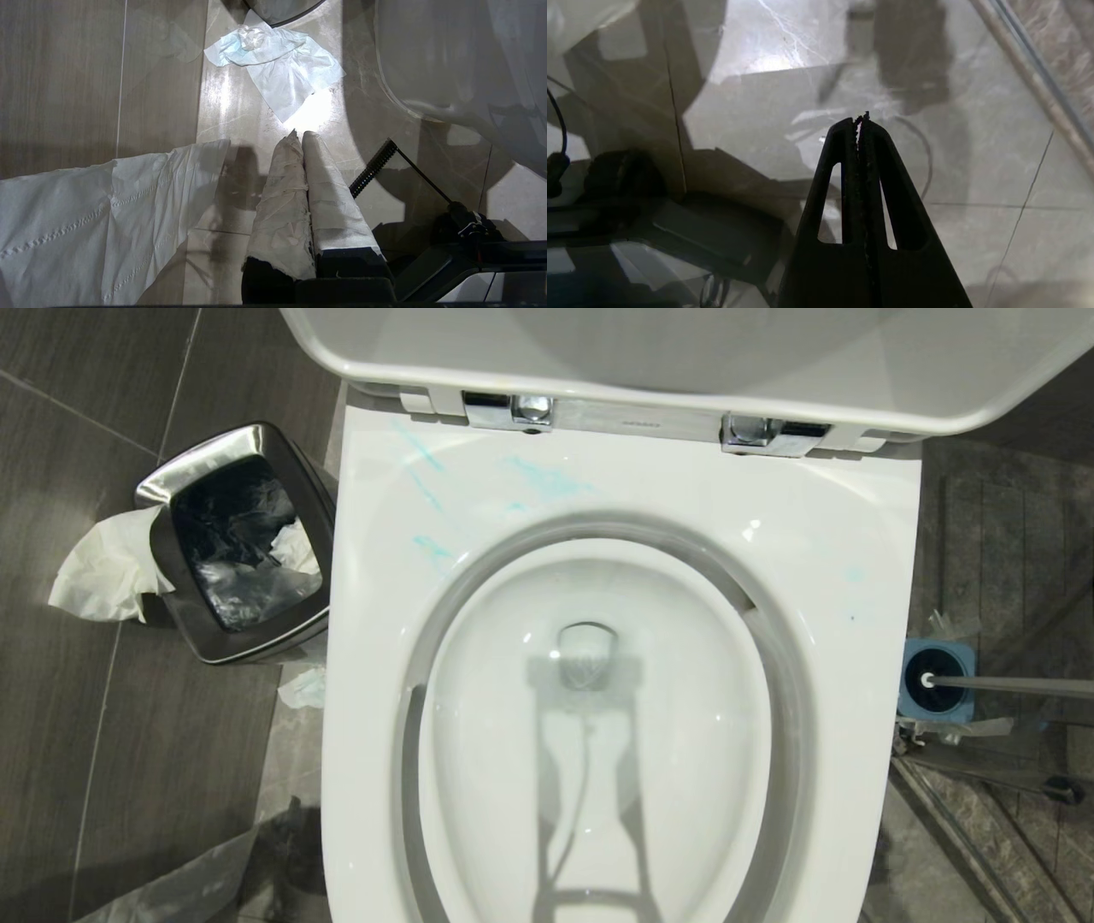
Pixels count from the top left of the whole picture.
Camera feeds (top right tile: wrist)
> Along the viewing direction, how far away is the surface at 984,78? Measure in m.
Close to 0.557 m.
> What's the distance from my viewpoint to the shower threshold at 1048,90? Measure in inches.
Depth: 20.8 in.
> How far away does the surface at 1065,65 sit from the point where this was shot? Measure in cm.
It's about 50.8 cm away.
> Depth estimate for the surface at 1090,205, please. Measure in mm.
675 mm from the camera.
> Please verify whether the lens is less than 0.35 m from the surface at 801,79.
No.
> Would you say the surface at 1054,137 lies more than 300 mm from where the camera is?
Yes.
